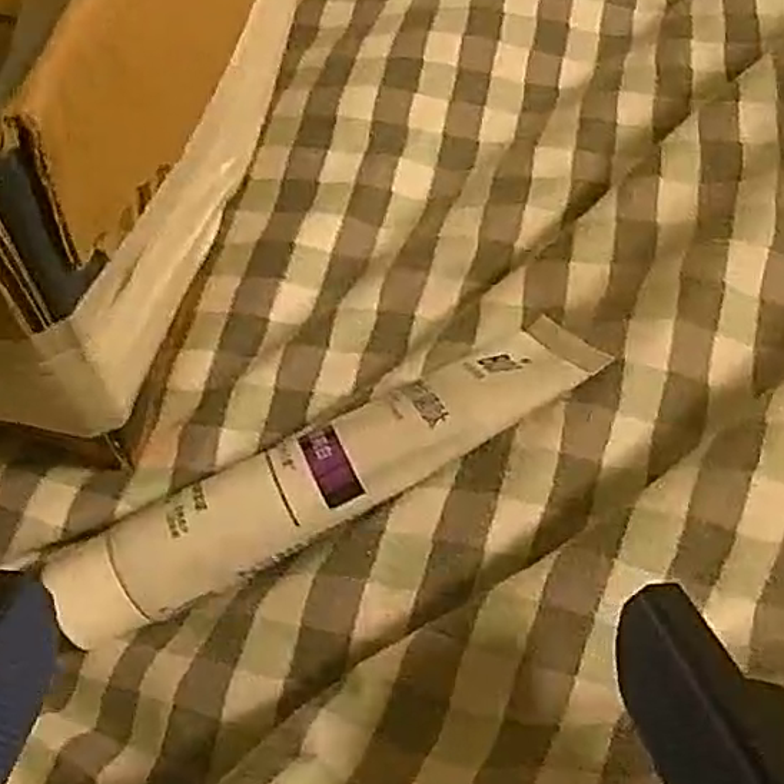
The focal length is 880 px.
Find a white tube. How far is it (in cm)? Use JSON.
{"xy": [216, 531], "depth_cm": 16.1}
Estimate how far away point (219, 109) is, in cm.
16.4
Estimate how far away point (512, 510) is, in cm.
15.5
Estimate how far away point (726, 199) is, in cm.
17.6
